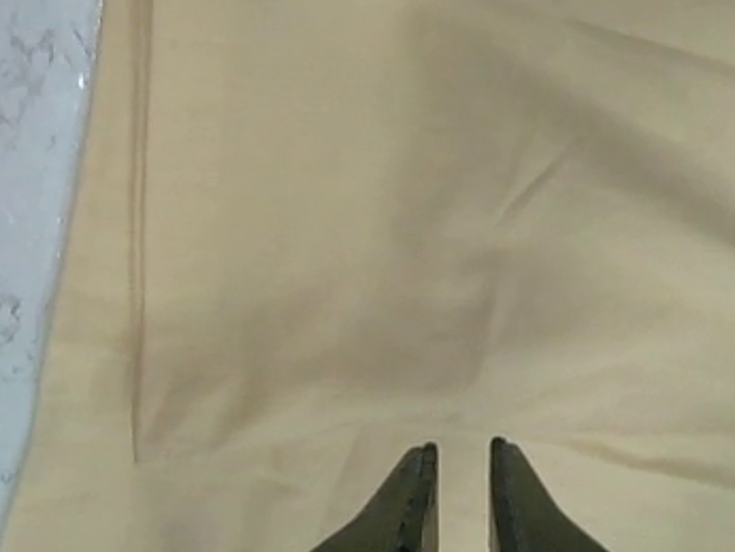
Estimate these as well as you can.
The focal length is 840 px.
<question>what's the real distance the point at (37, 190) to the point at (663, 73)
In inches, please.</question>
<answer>7.6 inches.</answer>
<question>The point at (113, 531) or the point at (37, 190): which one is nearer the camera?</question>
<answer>The point at (37, 190).</answer>
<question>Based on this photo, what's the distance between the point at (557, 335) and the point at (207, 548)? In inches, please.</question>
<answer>6.6 inches.</answer>
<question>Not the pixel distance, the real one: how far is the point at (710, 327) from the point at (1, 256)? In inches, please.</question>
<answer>9.5 inches.</answer>
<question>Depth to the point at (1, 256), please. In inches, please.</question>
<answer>10.9 inches.</answer>
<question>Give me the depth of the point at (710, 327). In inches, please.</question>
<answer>11.7 inches.</answer>
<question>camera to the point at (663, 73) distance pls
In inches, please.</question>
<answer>9.9 inches.</answer>
